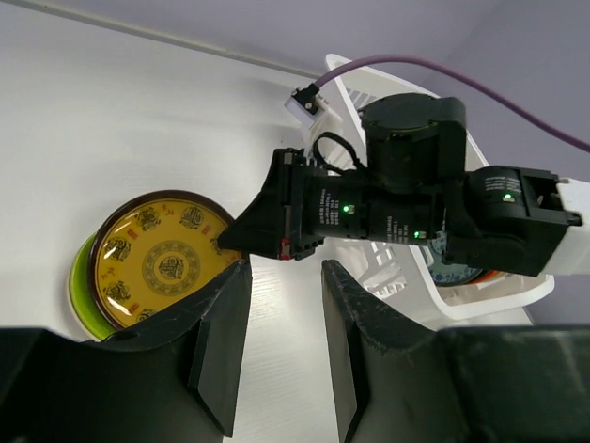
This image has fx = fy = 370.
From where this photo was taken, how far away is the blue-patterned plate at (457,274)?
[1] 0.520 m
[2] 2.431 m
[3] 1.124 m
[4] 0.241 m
1
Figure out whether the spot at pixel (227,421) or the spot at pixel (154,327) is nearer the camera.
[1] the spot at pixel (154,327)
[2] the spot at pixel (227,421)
1
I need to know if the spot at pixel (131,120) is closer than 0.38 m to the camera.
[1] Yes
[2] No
2
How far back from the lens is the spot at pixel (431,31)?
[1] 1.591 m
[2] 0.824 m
2
